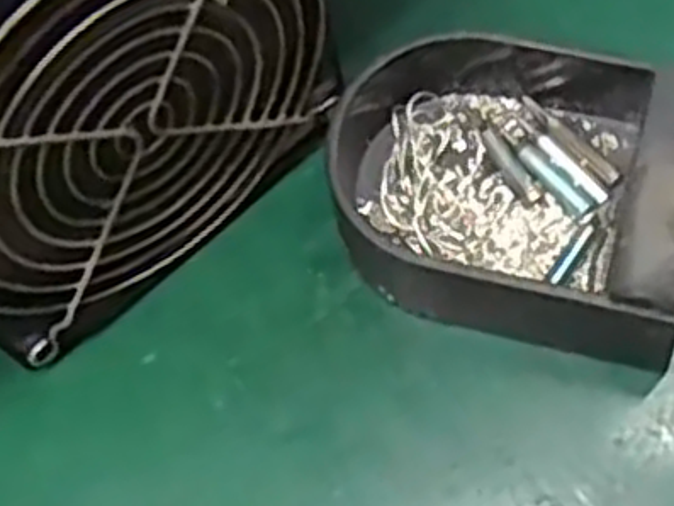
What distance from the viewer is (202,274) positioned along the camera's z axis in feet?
1.038

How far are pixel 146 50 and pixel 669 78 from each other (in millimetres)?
137

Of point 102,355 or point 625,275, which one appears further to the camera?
point 102,355

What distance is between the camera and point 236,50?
0.892 feet

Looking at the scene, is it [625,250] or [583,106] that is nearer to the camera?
[625,250]

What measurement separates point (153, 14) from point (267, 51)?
4.2cm

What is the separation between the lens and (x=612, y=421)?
0.284 meters

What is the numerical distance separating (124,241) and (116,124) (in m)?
0.043

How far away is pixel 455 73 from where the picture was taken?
0.330 m

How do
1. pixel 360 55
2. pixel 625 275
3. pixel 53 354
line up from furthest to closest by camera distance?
pixel 360 55 > pixel 53 354 > pixel 625 275

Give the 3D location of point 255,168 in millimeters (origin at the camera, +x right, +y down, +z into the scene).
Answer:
(-23, -24, 315)

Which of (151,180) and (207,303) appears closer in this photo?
(151,180)

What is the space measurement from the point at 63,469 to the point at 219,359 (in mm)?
50

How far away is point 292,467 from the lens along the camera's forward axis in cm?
28.8

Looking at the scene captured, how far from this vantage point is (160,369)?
307mm

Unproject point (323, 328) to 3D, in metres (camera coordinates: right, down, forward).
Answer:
(-0.004, 0.021, 0.305)

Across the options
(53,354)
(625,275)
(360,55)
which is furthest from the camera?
(360,55)

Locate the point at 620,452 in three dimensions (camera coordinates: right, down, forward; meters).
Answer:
(0.073, 0.052, 0.280)

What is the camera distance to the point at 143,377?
0.307 m

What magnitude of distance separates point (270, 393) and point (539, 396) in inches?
2.82

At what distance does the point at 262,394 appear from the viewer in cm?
29.9

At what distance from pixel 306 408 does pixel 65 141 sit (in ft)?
0.312

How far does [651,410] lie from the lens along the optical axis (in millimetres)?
283
